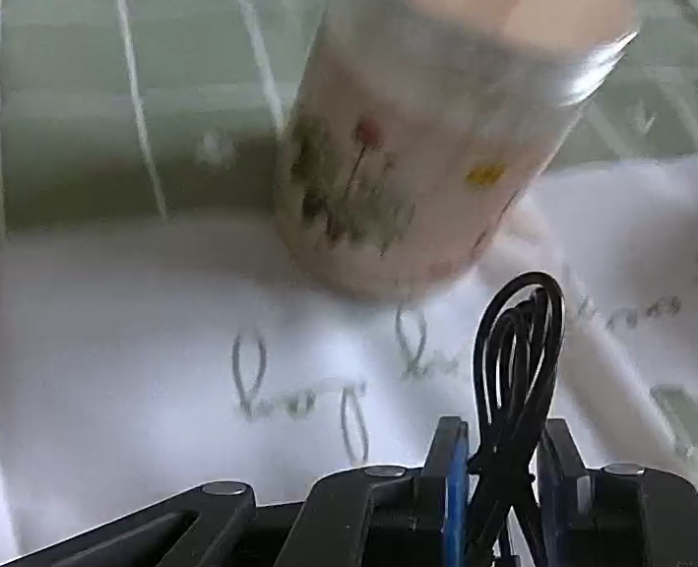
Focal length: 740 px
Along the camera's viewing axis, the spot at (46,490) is 16.0 cm out.
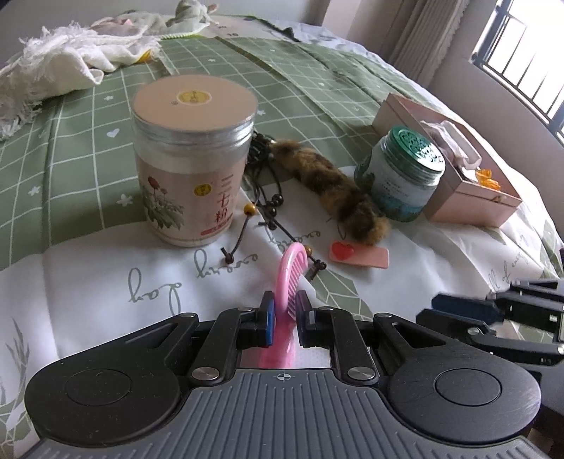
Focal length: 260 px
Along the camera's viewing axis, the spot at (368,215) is 20.7 cm out.
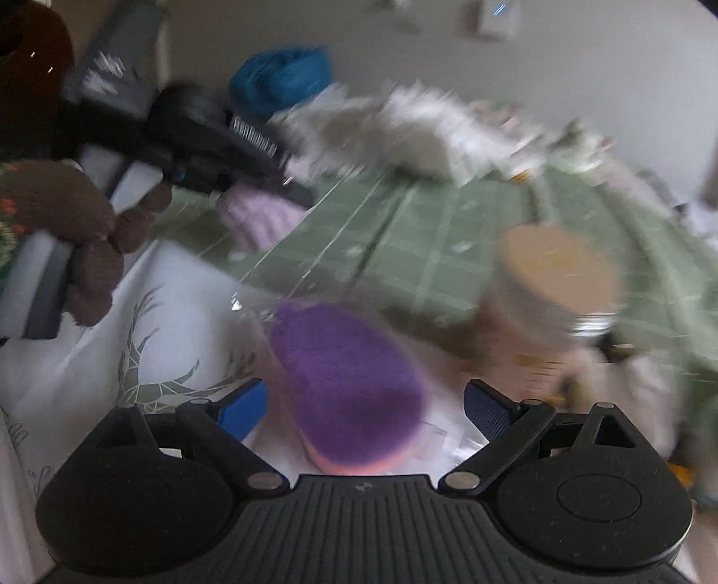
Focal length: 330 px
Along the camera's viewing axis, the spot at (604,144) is 77.4 cm out.
